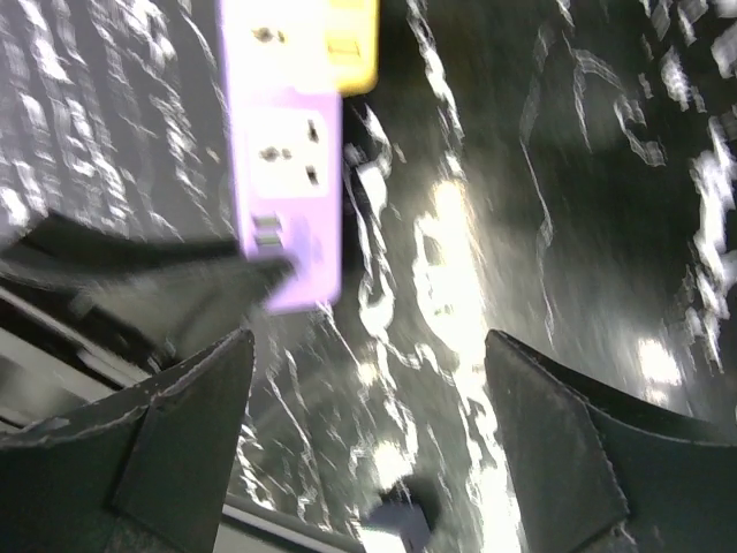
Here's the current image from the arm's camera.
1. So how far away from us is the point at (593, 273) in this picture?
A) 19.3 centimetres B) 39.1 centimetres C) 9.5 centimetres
A)
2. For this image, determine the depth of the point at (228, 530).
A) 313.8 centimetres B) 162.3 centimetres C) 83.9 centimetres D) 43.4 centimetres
D)
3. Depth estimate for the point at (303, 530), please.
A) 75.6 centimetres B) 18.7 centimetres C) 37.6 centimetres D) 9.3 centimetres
C)
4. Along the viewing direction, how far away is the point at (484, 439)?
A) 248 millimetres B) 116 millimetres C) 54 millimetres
A)
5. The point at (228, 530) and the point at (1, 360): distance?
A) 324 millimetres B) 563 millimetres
A)
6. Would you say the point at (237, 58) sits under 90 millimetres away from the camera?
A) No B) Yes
A)
